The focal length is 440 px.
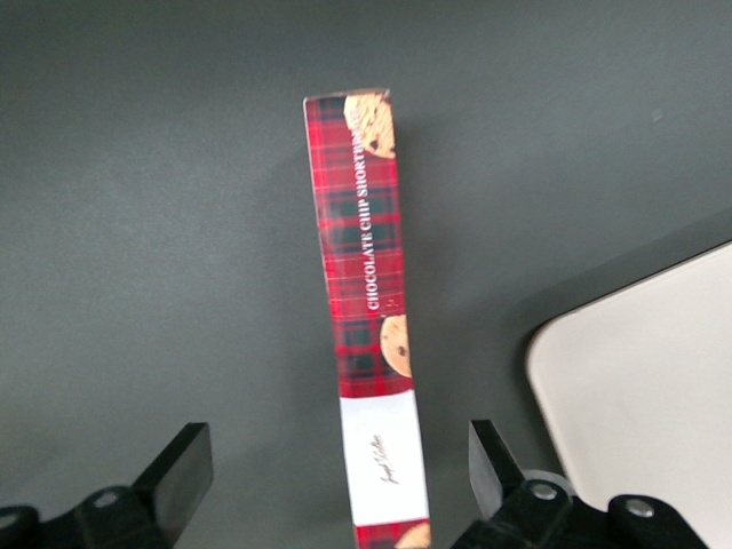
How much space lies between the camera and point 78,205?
28.2cm

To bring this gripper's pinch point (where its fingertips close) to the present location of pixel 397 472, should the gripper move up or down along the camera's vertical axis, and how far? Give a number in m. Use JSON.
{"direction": "down", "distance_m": 0.046}

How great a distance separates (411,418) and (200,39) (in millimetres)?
256

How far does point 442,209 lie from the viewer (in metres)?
0.294

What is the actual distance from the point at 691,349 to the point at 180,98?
0.385 meters

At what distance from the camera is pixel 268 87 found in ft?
0.913

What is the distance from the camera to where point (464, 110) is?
28.6 cm

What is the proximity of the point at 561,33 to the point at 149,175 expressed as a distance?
10.98 inches

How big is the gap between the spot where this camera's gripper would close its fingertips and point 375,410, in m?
0.060

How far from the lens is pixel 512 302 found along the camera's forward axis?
0.305 m

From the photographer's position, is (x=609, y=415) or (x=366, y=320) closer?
(x=366, y=320)

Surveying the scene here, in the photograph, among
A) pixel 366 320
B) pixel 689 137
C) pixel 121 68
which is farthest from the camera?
pixel 689 137

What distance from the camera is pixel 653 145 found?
29.5cm

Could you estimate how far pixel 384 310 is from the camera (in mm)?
212

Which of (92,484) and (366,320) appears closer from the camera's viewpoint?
(366,320)

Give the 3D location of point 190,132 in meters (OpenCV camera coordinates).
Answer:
(-0.113, -0.094, 0.279)

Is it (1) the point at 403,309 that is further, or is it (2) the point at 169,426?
(2) the point at 169,426

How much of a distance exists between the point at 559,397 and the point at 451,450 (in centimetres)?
8.5

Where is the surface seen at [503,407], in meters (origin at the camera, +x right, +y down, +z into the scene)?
(0.096, 0.091, 0.315)

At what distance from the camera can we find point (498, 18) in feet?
0.917

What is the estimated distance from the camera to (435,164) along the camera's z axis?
0.951ft

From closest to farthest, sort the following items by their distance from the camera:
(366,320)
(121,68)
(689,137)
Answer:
(366,320)
(121,68)
(689,137)

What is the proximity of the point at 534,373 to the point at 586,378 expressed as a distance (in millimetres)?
39

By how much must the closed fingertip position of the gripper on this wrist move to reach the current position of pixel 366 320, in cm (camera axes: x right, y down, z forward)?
(1.1, -3.3, 4.9)

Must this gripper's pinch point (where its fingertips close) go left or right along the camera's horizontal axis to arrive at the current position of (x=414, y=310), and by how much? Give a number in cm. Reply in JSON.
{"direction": "right", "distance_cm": 4.3}

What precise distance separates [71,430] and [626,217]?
0.406 m

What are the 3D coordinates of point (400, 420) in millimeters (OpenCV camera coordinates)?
(16, 70, 222)
